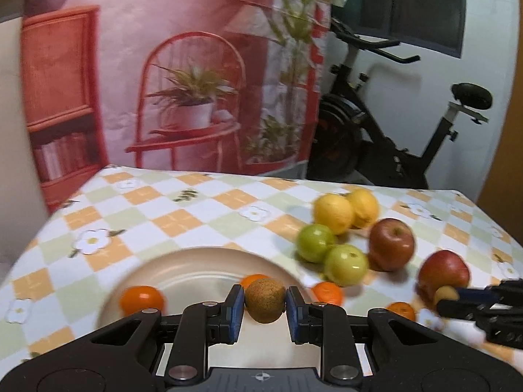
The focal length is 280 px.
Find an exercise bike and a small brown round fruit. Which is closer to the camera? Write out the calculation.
Exercise bike: pixel (341, 150), depth ~ 141.6 cm
Small brown round fruit: pixel (265, 294), depth ~ 14.9 cm
Comparison: 14.9 < 141.6
Closer: small brown round fruit
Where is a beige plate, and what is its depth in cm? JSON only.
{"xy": [198, 274], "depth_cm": 28.4}
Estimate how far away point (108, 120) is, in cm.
63.5
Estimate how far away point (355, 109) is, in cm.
127.2
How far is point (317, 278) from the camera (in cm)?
30.8
